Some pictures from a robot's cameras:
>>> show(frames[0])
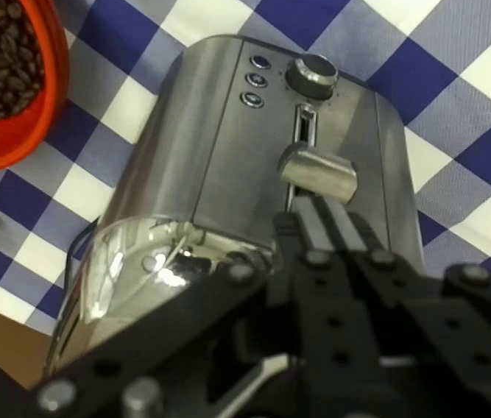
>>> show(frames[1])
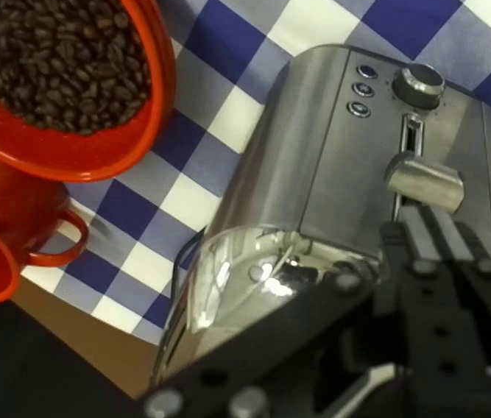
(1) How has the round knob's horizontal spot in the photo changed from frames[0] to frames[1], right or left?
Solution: right
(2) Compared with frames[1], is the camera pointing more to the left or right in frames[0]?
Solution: right
